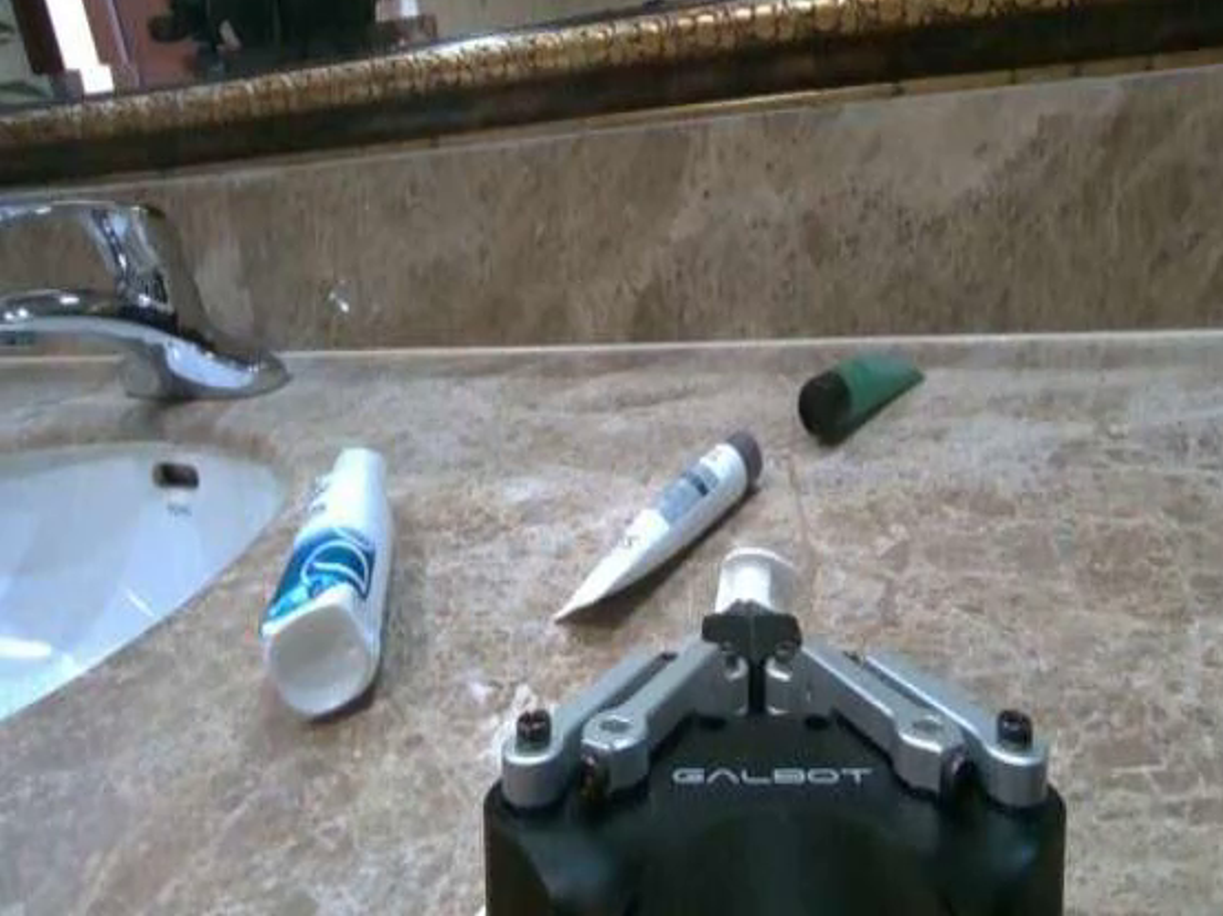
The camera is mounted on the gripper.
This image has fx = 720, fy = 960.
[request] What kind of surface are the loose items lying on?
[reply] They are lying on a brownish, stone-look countertop.
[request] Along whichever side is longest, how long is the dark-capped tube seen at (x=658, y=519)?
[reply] 4.2 inches
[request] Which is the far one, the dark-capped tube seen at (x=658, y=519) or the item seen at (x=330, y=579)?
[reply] the dark-capped tube
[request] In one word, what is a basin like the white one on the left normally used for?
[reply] Washing
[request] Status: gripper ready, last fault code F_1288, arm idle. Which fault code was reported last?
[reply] The last fault code reported was F_1288.
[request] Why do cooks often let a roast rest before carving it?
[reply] To keep the juices in
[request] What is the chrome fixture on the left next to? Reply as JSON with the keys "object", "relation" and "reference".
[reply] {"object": "chrome faucet", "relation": "next to", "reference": "white sink"}
